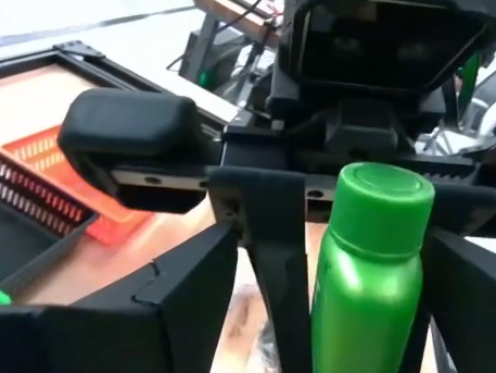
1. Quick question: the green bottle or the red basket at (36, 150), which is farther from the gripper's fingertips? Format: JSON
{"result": "red basket"}
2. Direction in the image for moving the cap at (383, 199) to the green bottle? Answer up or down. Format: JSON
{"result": "down"}
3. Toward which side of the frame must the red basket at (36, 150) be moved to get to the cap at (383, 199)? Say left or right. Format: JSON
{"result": "right"}
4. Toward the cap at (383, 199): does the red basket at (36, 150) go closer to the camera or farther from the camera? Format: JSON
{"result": "closer"}
